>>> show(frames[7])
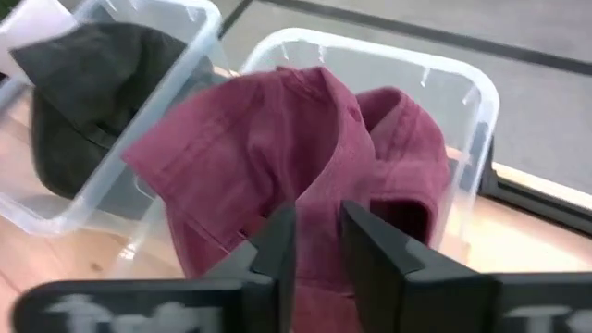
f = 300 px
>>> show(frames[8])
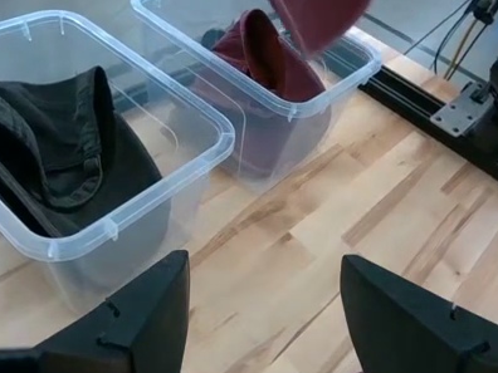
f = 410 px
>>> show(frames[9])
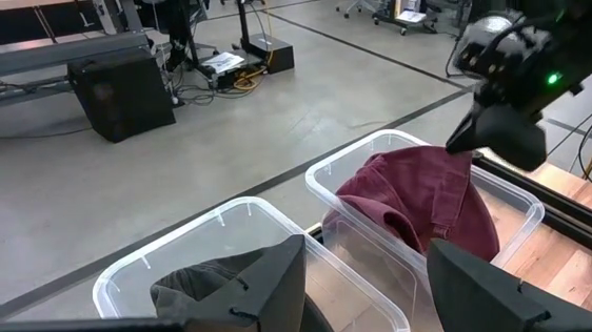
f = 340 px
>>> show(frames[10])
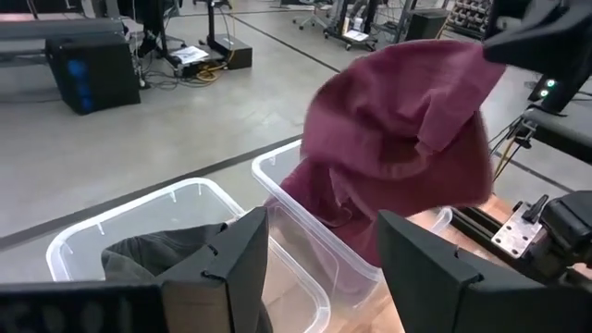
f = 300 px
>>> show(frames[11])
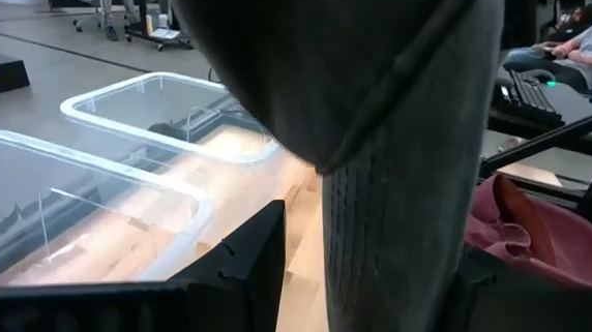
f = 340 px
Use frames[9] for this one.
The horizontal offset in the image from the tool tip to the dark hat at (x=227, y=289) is 33 millimeters left.
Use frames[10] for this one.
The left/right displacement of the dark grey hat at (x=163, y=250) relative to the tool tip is 180 millimeters left.
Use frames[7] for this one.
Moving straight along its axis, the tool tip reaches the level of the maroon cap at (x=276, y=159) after 78 millimeters.
